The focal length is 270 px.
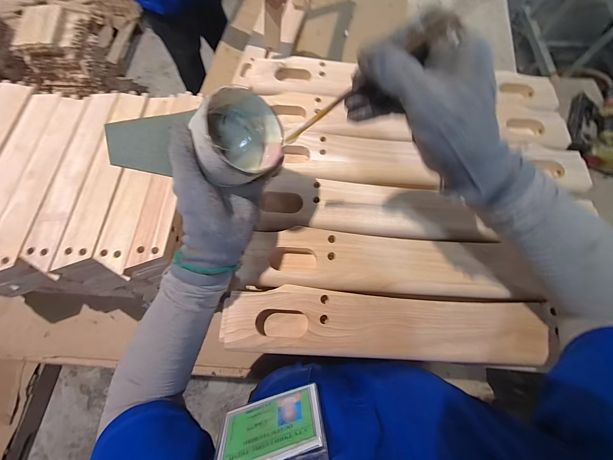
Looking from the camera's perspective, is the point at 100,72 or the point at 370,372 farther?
the point at 100,72

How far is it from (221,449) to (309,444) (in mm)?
83

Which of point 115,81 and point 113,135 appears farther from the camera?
point 115,81

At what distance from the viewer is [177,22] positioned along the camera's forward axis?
0.956m

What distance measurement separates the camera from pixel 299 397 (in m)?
0.264

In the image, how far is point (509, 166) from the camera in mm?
186

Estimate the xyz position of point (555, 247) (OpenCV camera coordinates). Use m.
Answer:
(0.198, 0.014, 0.212)

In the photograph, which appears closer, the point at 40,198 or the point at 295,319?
the point at 295,319

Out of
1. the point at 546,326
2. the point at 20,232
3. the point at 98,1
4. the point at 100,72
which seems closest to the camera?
the point at 546,326

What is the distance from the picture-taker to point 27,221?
35.3 centimetres

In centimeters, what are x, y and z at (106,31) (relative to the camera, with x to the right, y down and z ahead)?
(-132.3, -131.7, 175.7)

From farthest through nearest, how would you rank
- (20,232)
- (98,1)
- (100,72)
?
1. (98,1)
2. (100,72)
3. (20,232)

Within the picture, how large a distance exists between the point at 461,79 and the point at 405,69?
35 mm

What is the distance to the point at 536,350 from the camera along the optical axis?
299 mm

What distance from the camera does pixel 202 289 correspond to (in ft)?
0.869

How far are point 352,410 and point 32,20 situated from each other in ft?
6.345

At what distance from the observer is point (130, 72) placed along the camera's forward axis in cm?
181.1

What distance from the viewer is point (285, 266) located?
33.5 centimetres

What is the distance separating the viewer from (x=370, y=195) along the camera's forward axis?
357 millimetres

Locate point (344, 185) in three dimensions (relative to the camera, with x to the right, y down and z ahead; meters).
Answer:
(0.052, -0.061, 0.362)

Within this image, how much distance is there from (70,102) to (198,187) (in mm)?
379

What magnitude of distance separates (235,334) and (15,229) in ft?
1.078

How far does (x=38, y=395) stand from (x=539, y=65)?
3347mm
